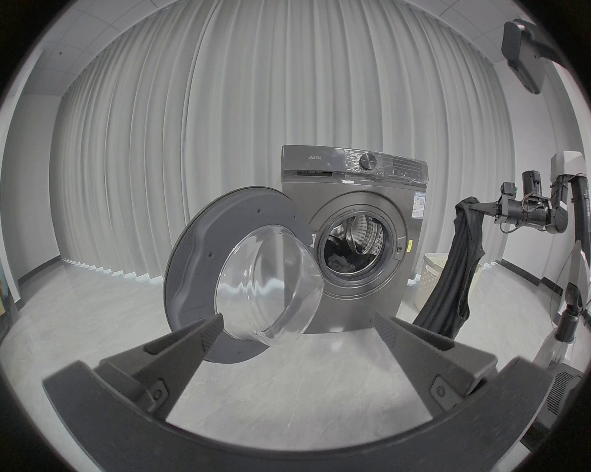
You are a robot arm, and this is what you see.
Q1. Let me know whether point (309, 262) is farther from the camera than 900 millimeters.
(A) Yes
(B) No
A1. (B)

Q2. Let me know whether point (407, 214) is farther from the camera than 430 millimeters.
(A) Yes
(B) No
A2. (A)

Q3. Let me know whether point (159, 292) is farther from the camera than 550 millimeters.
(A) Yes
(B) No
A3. (A)

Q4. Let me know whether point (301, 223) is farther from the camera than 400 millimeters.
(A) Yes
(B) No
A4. (A)

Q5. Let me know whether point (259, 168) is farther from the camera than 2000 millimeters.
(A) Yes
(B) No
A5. (B)

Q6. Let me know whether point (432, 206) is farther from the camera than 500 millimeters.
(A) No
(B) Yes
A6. (B)

